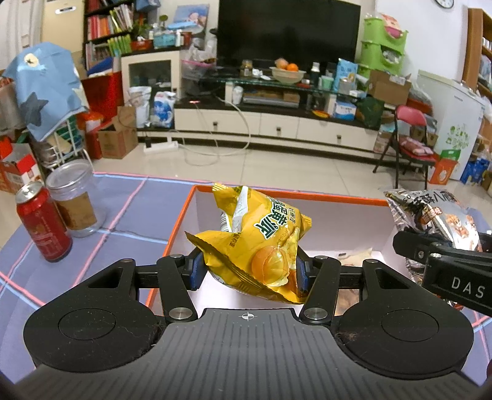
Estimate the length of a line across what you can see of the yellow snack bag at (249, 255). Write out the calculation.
Real span ≈ 6.2 cm
Edges: (235, 289), (274, 198)
Span in pixels = √((274 − 235)² + (289 − 198)²) = 99 px
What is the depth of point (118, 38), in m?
1.380
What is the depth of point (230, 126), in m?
1.458
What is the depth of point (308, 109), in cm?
146.0
